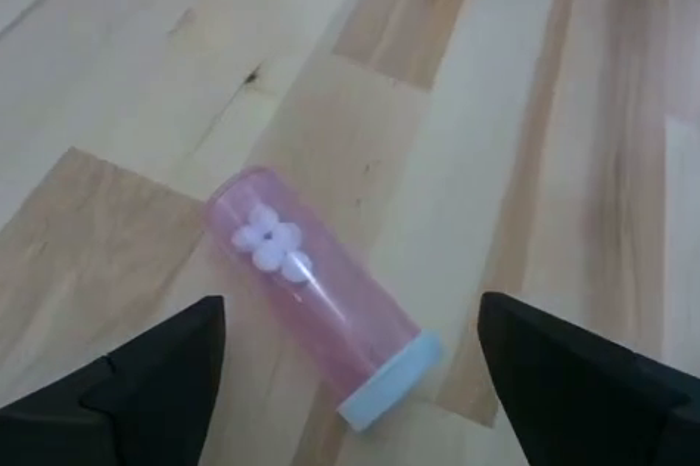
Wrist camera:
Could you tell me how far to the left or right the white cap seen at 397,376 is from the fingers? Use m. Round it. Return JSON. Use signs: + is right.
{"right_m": 0.01}
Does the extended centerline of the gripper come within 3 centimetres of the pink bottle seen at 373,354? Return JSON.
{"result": true}
